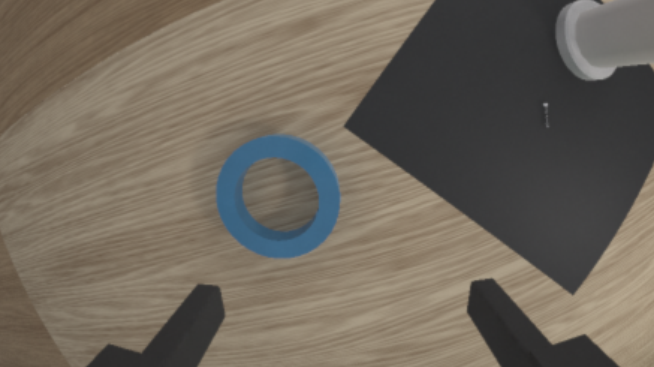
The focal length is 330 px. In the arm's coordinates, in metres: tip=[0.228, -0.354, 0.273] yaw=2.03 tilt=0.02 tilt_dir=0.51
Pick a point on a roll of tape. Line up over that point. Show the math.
Roll of tape: at (253, 228)
Where the gripper would land: (343, 189)
Gap right in the picture ~ -0.083 m
Gap up in the picture ~ -0.033 m
Picture right, in the arm's axes = (cos(yaw), sin(yaw)) = (cos(2.03), sin(2.03)) = (-0.443, 0.896)
Picture up, in the arm's axes = (-sin(yaw), cos(yaw)) = (-0.896, -0.443)
Move = gap right * picture right + gap up * picture up = -0.083 * (-0.443, 0.896) + (-0.033) * (-0.896, -0.443) = (0.066, -0.060) m
New position = tip + move = (0.228, -0.354) + (0.066, -0.060) = (0.294, -0.414) m
Distance to move = sqrt(0.066**2 + (-0.060)**2) = 0.089 m
Lined up before the move (within 0.02 m)? 0.089 >= 0.02, so no
